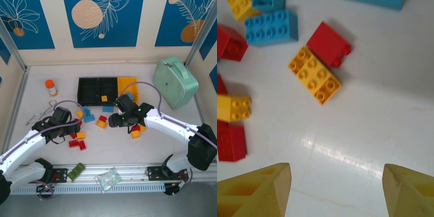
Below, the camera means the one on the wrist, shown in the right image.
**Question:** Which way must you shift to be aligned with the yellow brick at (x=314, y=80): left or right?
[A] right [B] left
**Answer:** B

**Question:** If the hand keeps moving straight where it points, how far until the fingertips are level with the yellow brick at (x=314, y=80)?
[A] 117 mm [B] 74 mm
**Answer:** A

